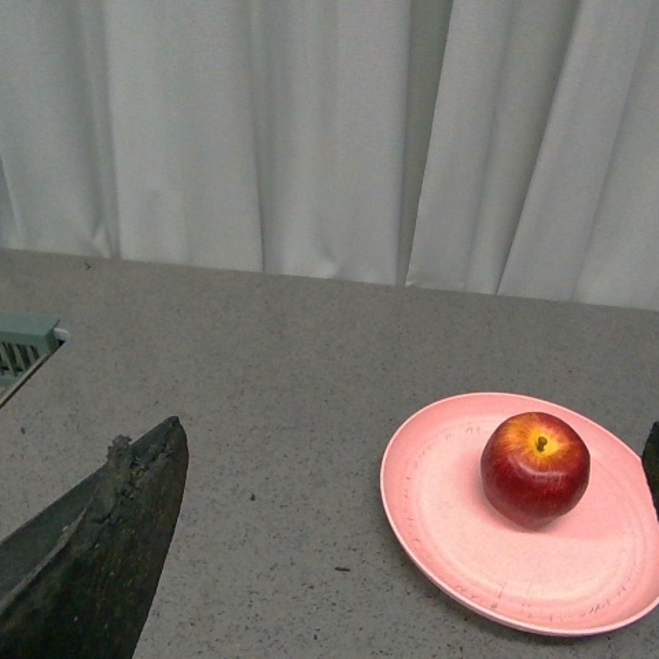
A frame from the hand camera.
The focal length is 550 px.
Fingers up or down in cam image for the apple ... Down
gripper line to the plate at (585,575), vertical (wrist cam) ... Down 27.6 centimetres
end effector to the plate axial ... 17.4 centimetres
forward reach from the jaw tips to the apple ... 21.7 centimetres
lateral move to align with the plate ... Right 15.2 centimetres
